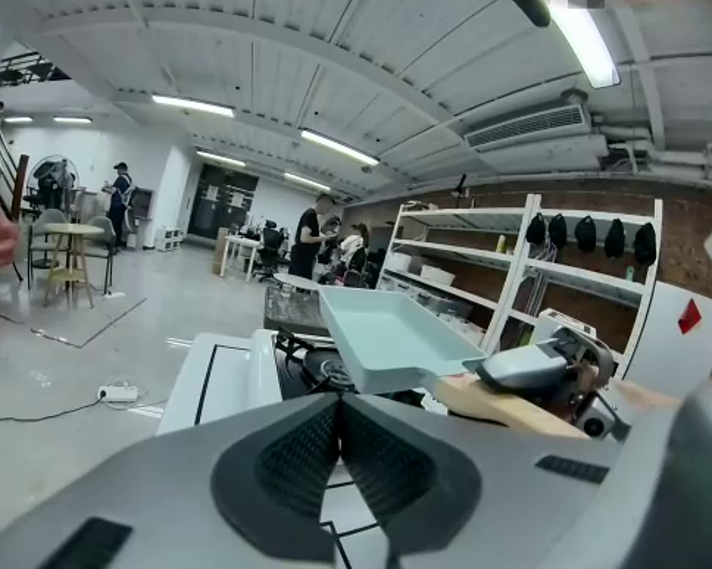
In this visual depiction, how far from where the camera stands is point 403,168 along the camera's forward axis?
4040 mm

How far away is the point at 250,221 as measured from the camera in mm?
4775

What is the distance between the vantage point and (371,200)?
5392 millimetres

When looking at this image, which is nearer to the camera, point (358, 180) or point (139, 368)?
point (139, 368)

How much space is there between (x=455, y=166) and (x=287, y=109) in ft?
9.16

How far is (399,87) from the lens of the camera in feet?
5.94

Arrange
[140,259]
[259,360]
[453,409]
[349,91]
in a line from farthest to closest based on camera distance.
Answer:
1. [140,259]
2. [349,91]
3. [259,360]
4. [453,409]

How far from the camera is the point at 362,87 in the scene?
2.07m

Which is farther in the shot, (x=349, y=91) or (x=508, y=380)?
(x=349, y=91)

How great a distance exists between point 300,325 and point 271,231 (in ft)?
12.49

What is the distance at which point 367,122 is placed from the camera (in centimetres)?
282.6

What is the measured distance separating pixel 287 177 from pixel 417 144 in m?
3.28

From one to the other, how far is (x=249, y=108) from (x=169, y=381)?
3941 millimetres

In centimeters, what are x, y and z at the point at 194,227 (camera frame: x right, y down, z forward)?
(-406.7, -149.2, 471.2)

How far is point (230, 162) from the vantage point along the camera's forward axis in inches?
179.87

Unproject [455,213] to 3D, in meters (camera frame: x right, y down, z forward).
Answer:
(1.172, -0.825, 2.464)

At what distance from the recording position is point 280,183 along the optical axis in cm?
495.8

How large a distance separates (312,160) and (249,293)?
133.90 inches

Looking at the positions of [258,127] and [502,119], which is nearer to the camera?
[502,119]

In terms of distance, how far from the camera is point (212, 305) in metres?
2.46

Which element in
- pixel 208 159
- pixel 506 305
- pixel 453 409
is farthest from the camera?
pixel 208 159

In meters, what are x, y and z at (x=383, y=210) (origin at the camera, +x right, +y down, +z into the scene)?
(0.644, -1.704, 5.015)

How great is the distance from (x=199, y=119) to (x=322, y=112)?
2762 mm
